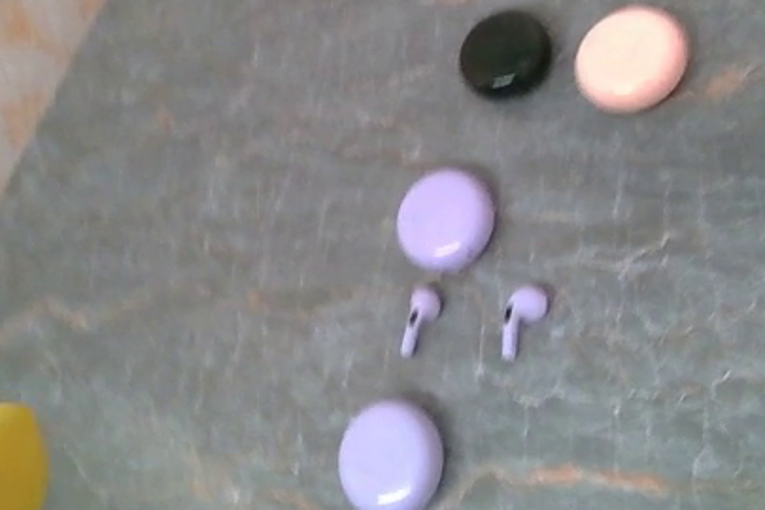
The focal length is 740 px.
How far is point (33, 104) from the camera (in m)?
0.72
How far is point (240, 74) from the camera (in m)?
0.51
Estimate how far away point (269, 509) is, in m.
0.36
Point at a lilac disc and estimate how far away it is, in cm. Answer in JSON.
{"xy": [391, 450], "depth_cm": 31.7}
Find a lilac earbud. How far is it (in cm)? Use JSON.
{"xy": [531, 299], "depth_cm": 31.8}
